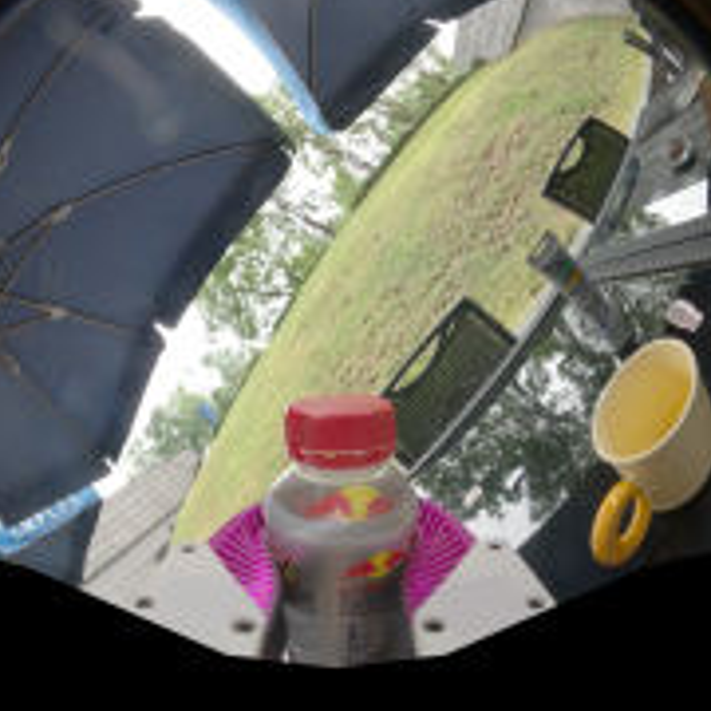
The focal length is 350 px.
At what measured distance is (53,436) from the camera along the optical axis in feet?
5.020

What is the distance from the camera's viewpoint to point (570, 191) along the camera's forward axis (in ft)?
2.487

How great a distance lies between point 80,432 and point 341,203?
4522mm

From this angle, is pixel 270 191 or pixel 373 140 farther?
pixel 373 140

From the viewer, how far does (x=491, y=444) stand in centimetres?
49.2

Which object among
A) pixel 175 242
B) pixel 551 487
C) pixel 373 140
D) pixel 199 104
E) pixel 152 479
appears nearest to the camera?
pixel 551 487

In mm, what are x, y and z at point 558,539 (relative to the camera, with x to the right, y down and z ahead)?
(180, 159, 228)

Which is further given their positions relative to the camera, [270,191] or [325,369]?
[325,369]

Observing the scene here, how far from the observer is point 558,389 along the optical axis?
41.7cm

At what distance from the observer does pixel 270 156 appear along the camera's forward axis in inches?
60.90

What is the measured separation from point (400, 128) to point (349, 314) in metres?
3.211

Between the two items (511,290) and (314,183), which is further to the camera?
(314,183)

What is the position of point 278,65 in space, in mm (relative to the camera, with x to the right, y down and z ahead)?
(-286, -1164, 978)

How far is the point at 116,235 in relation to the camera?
127.4cm

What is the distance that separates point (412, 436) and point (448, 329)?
31.5cm

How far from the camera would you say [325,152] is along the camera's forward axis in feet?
15.569

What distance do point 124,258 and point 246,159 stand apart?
815mm

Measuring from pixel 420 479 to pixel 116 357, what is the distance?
6.387ft

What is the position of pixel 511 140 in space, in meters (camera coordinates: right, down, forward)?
(1.941, -2.600, 3.265)

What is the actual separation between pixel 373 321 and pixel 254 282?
2347 mm

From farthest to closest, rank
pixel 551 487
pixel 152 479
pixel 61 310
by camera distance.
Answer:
pixel 152 479, pixel 61 310, pixel 551 487

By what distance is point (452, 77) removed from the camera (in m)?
4.276

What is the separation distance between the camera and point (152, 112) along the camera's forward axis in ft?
3.057
